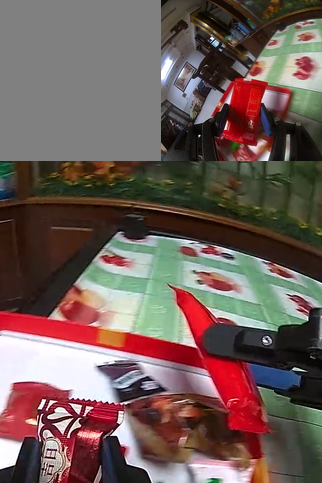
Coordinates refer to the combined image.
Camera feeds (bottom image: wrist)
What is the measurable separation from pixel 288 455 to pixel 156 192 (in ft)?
4.333

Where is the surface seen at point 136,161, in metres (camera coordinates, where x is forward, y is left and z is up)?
(1.213, 0.056, 0.778)

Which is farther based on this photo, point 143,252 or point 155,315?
point 143,252

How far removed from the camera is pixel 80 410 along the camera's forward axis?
0.117m

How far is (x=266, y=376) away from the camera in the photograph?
0.186m

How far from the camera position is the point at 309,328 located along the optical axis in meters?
0.122

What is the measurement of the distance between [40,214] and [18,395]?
132.2cm

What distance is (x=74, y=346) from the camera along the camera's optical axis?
270 millimetres

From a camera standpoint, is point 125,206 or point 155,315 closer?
point 155,315

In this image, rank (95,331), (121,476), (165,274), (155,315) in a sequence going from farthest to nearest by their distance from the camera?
1. (165,274)
2. (155,315)
3. (95,331)
4. (121,476)

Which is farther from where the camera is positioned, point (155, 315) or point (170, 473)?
point (155, 315)

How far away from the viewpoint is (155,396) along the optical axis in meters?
0.232

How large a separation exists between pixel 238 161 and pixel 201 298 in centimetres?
116.2

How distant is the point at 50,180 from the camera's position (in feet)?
4.108

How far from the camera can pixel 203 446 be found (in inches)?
7.49

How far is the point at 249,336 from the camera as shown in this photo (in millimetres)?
148

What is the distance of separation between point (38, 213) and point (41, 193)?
0.114 m

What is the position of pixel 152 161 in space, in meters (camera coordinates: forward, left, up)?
(1.226, -0.021, 0.776)

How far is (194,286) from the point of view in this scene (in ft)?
1.584

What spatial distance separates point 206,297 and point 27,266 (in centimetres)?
126.1

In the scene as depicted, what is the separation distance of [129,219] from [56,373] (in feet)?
1.684

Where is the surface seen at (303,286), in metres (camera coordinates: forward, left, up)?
(0.657, -0.373, 0.104)

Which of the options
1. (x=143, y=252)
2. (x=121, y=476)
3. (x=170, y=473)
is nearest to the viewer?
(x=121, y=476)
